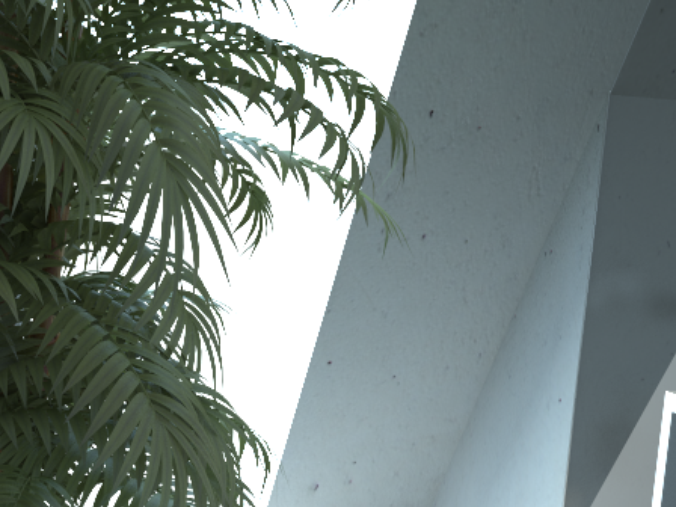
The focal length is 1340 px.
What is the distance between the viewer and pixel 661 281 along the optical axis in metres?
2.47

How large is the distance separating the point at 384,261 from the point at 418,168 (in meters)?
0.25

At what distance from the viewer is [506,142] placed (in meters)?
2.78

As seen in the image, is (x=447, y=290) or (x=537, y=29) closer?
(x=537, y=29)

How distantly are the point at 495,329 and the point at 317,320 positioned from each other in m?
0.41

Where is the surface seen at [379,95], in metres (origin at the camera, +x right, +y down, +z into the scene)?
(0.05, -0.19, 1.61)

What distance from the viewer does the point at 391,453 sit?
337cm

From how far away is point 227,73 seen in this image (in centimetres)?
156

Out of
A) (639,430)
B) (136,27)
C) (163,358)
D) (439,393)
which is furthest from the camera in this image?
(439,393)

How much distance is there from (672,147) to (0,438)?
4.78 ft

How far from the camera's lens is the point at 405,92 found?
2.66 meters

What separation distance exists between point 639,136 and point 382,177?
1.67ft

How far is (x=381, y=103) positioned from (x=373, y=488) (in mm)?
2004

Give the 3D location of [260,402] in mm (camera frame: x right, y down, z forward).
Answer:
(-210, 402, 3603)

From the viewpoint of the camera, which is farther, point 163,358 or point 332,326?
point 332,326

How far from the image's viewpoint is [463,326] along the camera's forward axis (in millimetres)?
3113

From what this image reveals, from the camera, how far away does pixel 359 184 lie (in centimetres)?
156

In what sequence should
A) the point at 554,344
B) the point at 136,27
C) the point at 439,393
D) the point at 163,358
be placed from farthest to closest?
the point at 439,393, the point at 554,344, the point at 136,27, the point at 163,358

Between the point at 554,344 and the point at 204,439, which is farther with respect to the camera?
the point at 554,344

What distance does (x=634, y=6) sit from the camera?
2.62 m

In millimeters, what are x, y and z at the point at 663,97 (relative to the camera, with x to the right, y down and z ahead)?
(585, -280, 2529)

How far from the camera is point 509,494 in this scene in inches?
120

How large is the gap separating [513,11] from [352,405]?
1.08 meters
